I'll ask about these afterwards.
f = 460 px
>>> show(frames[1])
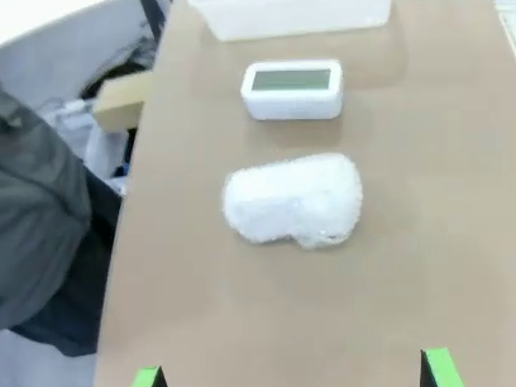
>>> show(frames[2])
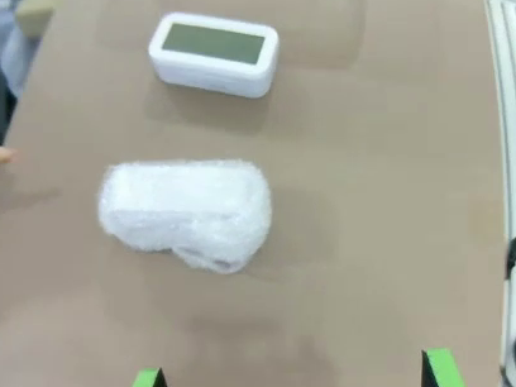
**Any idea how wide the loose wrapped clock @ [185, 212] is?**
89 millimeters

